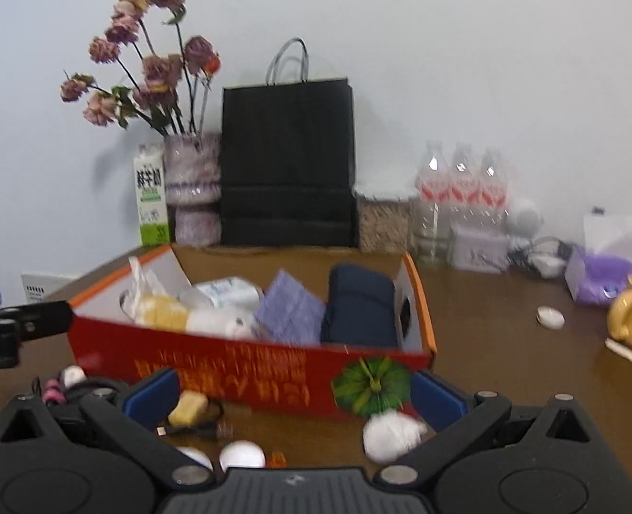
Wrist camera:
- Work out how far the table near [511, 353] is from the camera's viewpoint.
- ~33.8 cm
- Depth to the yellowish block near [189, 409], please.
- ~24.6 cm
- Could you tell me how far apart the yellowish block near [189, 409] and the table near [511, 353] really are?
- ~32.9 cm
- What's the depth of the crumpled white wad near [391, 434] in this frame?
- ~21.6 cm
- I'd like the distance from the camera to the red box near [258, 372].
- ~24.6 cm
